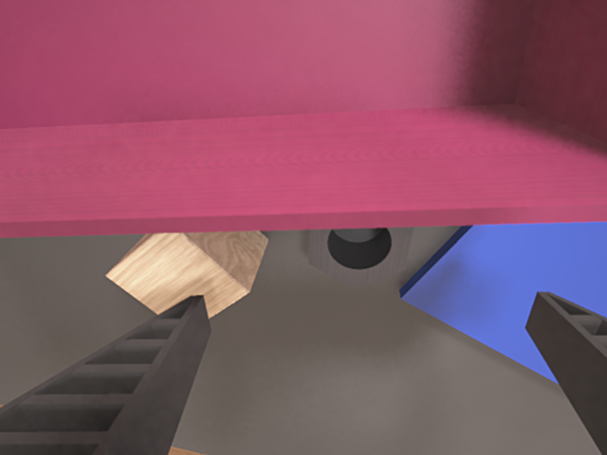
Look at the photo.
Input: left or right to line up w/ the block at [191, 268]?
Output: left
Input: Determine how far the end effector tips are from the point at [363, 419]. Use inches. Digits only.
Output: 5.0
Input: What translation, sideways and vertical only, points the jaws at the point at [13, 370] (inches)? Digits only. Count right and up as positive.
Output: (-6.8, -3.4)
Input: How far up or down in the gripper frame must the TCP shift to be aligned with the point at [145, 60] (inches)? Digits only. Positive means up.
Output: +2.3
